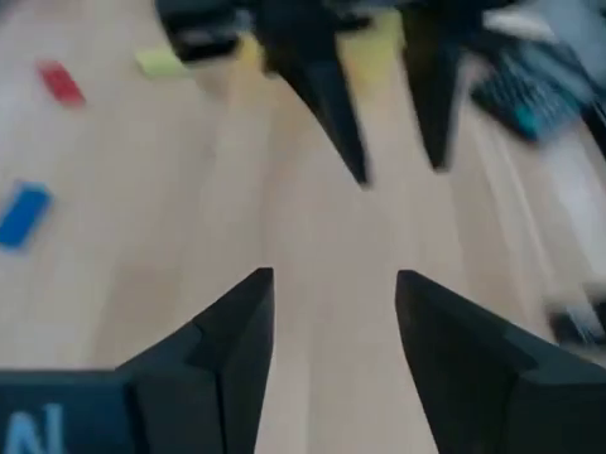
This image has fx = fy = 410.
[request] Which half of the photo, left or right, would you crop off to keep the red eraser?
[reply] Right
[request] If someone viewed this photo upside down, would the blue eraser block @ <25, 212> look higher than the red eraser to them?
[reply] Yes
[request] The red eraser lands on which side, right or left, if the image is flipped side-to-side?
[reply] Right
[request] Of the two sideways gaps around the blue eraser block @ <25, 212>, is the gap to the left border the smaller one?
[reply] Yes
